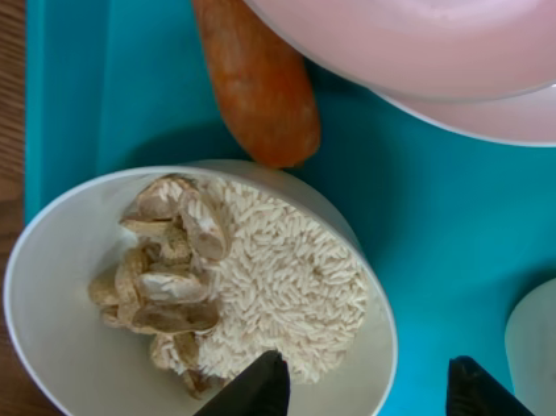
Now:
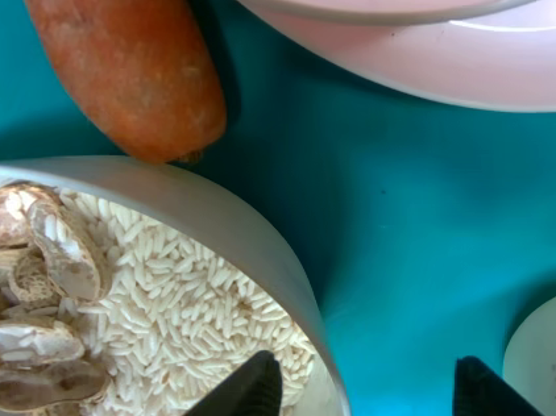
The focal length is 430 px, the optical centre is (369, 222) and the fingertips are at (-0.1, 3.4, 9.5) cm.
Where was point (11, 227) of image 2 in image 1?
[158, 206]
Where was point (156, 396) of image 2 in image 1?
[248, 334]
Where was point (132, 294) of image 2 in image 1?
[240, 258]
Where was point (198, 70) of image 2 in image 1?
[310, 109]
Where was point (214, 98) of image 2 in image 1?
[316, 127]
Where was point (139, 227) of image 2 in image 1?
[250, 211]
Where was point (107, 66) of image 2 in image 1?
[259, 108]
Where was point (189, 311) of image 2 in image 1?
[279, 273]
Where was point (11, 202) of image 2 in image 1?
[163, 189]
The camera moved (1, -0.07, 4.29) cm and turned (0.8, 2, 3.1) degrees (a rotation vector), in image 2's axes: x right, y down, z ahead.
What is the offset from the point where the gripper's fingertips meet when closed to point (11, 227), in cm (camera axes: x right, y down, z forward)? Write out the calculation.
Same point in image 1: (158, 206)
Lens distortion: small
Without the rotation = (158, 206) rotated by (-0.8, -2, -3.1) degrees = (139, 224)
Disparity in x = 139 - 11 = 128 px
Pixels from centre = 139 - 369 = -230 px
Depth = (focal length * move right - pixels from centre * move ahead) / disparity = (430 * 1 - (-230) * 4.29) / 128 = (430 - (-986.7)) / 128 = 1416.7 / 128 = 11.1 cm
Right of the camera: about -9.4 cm
Down from the camera: about 0.1 cm
Offset = (right, down, depth) - fingertips = (-9.4, 0.1, 11.1) - (-0.1, 3.4, 9.5) = (-9.3, -3.3, 1.6) cm
If I closed now, would that point be between the fingertips? no
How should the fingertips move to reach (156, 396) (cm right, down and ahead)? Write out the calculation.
Same point in image 1: (248, 334)
Lens distortion: small
Without the rotation = (248, 334) rotated by (-0.8, -2, -3.1) degrees = (238, 349)
Disparity in x = 238 - 156 = 82 px
Pixels from centre = 238 - 369 = -131 px
Depth = (focal length * move right - pixels from centre * move ahead) / disparity = (430 * 1 - (-131) * 4.29) / 82 = (430 - (-561.99)) / 82 = 991.99 / 82 = 12.1 cm
Right of the camera = (x - centre x) * depth / focal length = (156 - 369) * 12.1 / 430 = -6.0 cm
Down from the camera = (y - centre y) * depth / focal length = (396 - 222) * 12.1 / 430 = 4.9 cm
Offset = (right, down, depth) - fingertips = (-6.0, 4.9, 12.1) - (-0.1, 3.4, 9.5) = (-5.9, 1.5, 2.6) cm
If I closed now, would that point be between the fingertips? no
